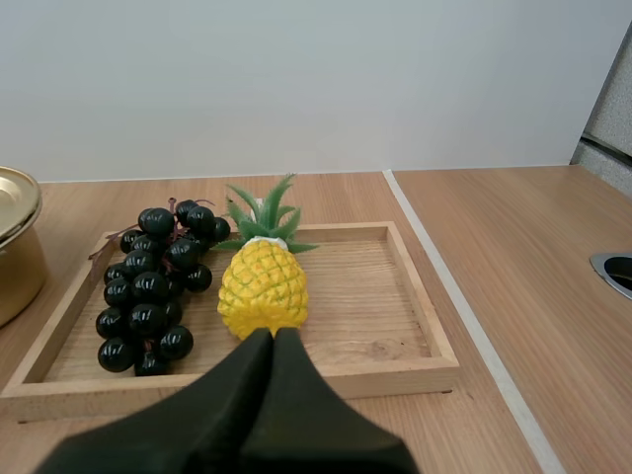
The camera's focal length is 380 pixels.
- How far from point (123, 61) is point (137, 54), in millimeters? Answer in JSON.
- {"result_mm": 17}
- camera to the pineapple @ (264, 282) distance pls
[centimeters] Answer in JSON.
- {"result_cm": 22.7}
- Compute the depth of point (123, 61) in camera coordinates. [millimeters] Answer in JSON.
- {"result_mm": 392}
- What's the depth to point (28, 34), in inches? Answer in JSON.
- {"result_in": 14.5}
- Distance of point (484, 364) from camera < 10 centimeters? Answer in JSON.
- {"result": false}
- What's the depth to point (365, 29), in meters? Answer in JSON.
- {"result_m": 0.396}
